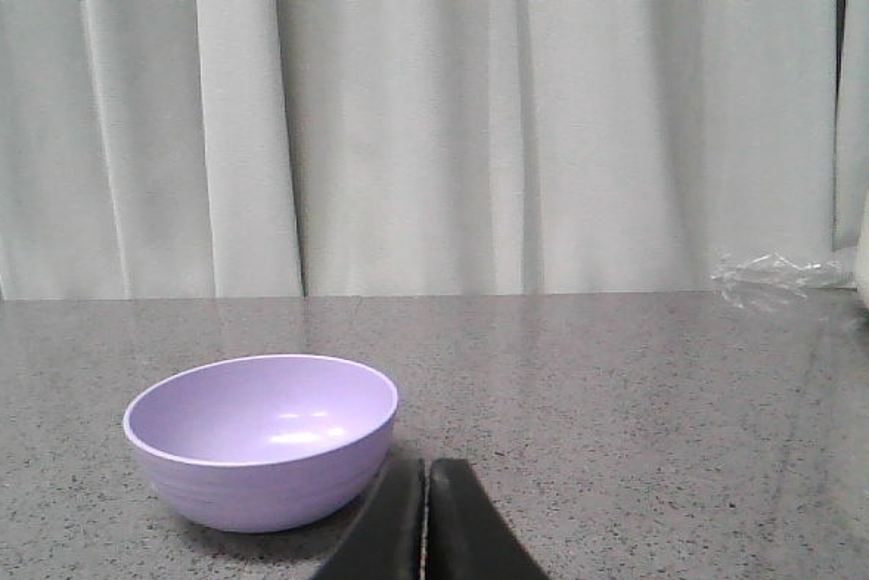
<question>From the wrist camera view, how far is the bowl from the fingertips in centimeters?</question>
<answer>31.1 cm</answer>
